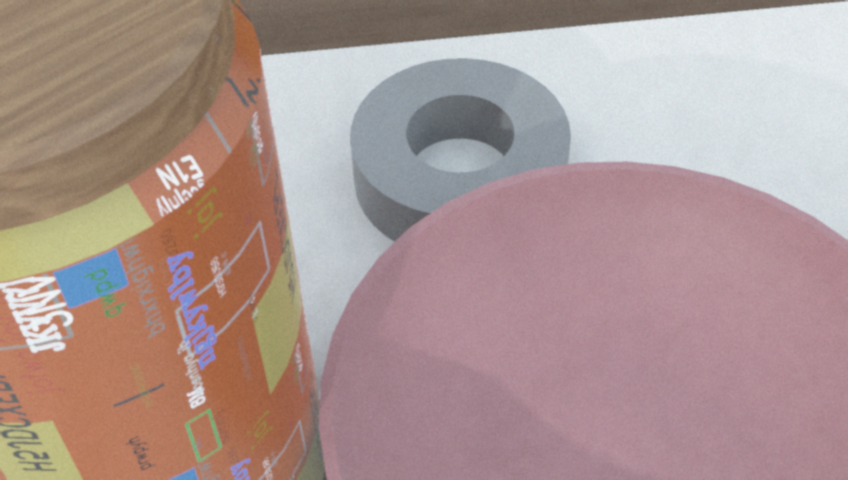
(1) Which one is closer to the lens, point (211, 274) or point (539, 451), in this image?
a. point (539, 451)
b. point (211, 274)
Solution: b. point (211, 274)
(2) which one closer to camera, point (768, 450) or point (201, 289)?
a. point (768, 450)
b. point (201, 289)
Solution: b. point (201, 289)
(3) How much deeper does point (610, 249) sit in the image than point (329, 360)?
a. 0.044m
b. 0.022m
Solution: a. 0.044m
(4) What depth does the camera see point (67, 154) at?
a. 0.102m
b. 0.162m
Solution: b. 0.162m
